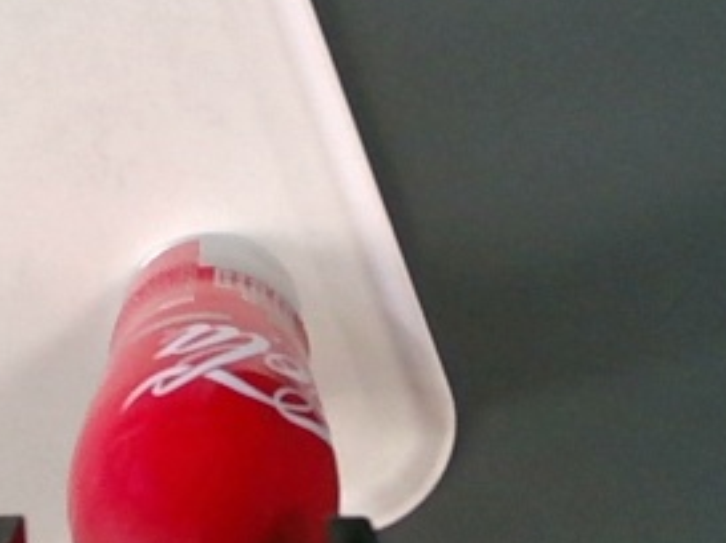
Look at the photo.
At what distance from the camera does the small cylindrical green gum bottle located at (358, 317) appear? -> This photo doesn't show any small cylindrical green gum bottle.
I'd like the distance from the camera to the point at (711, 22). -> The camera is 29.1 cm from the point at (711, 22).
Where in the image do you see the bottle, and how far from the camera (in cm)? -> (198, 443), 16.3 cm
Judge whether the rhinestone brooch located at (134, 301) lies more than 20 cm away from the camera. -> This image doesn't seem to have a rhinestone brooch in it.
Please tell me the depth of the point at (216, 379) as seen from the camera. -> It's 17.6 cm away.
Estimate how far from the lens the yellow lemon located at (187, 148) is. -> I don't see any yellow lemon in this image.
